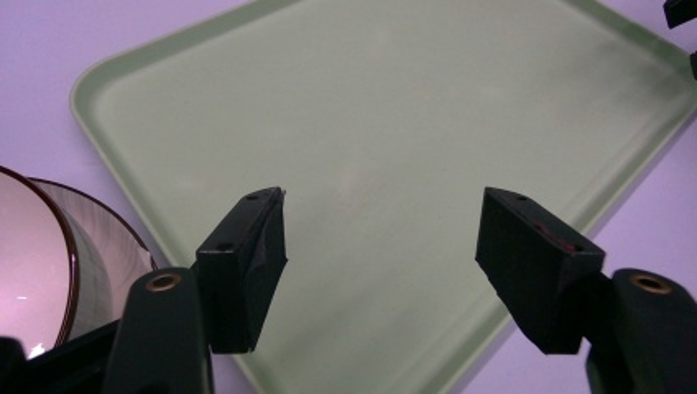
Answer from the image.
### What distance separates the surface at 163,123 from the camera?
215 mm

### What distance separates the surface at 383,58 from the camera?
260 mm

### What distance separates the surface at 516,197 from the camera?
93 mm

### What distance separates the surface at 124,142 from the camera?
206 mm

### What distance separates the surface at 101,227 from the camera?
161 mm

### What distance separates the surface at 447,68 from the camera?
261 mm

